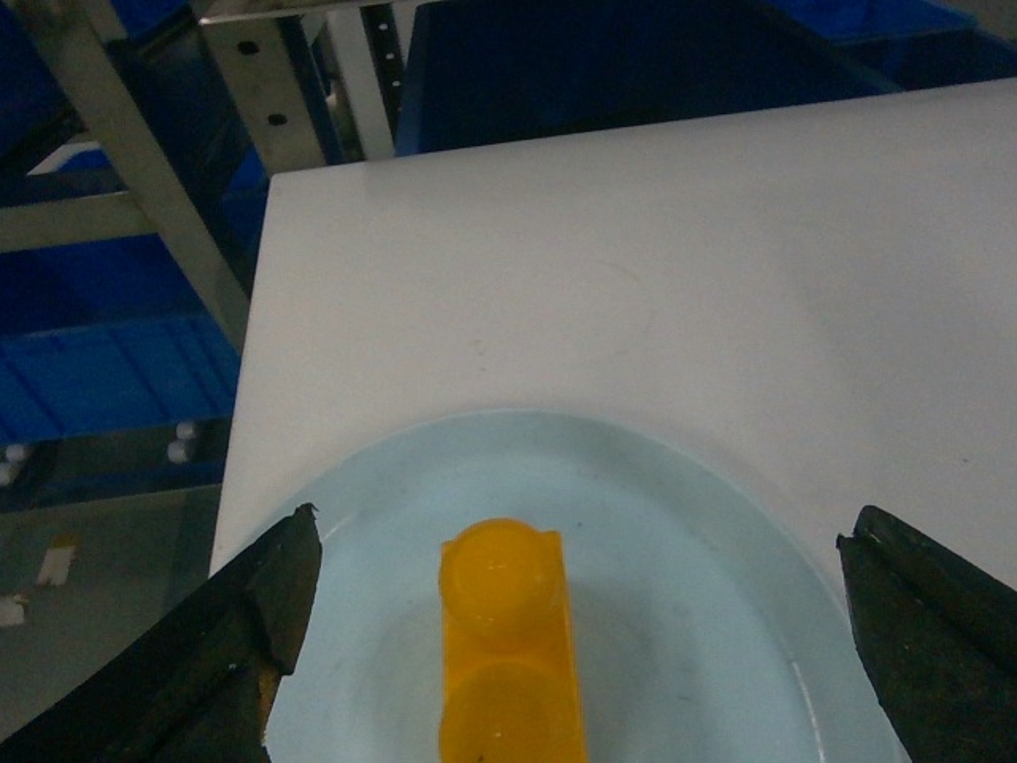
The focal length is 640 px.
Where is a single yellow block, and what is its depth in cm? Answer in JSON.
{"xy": [506, 644], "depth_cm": 13.5}
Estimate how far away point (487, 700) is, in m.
0.125
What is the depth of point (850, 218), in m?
0.293
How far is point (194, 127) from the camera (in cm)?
48.2
